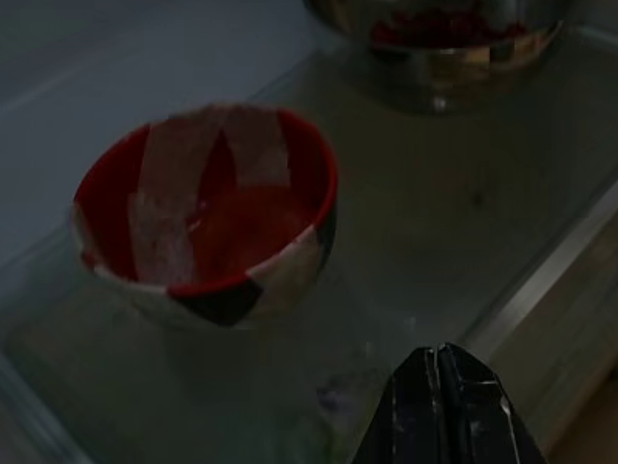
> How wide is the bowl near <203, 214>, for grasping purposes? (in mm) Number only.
110
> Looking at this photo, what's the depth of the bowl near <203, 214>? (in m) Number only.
0.314
